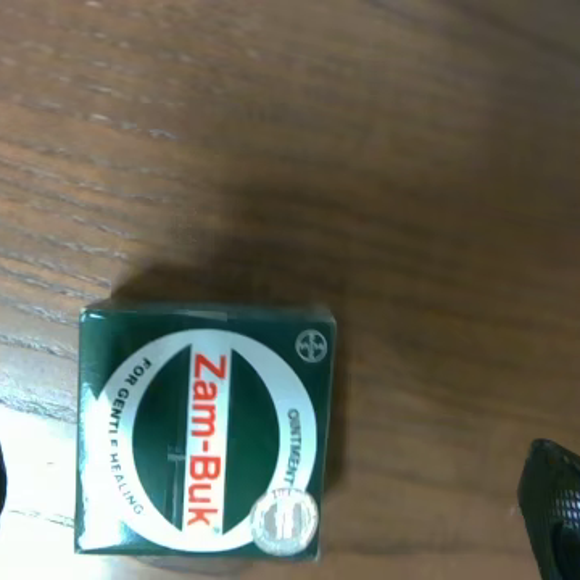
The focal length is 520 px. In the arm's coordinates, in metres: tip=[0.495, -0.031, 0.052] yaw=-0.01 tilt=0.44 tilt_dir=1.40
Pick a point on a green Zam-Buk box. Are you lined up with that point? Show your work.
Green Zam-Buk box: at (207, 376)
Where the gripper would land: (251, 434)
Error right in the picture ≈ -0.011 m
Error up in the picture ≈ 0.014 m
Picture right, in the arm's axes = (cos(yaw), sin(yaw)) = (cos(-0.01), sin(-0.01)) = (1.000, -0.010)
Picture up, in the arm's axes = (-sin(yaw), cos(yaw)) = (0.010, 1.000)
Move = error right × picture right + error up × picture up = -0.011 × (1.000, -0.010) + 0.014 × (0.010, 1.000) = (-0.011, 0.014) m
New position = tip + move = (0.495, -0.031) + (-0.011, 0.014) = (0.484, -0.017) m
Distance to move = √((-0.011)² + 0.014²) = 0.018 m
Lined up (within 0.02 m)? 0.018 < 0.02, so yes
